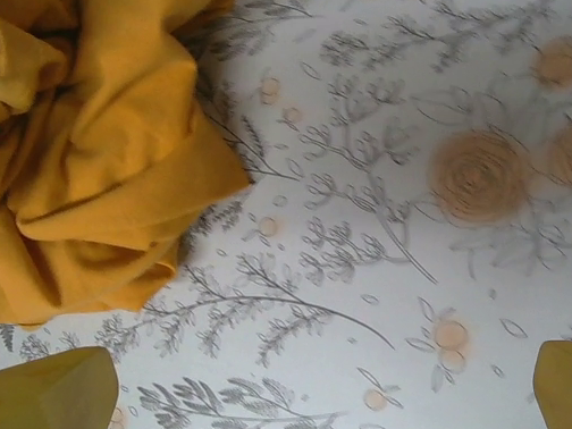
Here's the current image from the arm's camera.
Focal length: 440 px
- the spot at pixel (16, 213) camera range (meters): 0.20
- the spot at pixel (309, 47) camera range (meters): 0.21
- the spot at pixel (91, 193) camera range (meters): 0.20
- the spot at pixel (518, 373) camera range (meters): 0.16
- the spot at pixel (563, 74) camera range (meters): 0.16
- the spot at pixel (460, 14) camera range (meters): 0.18
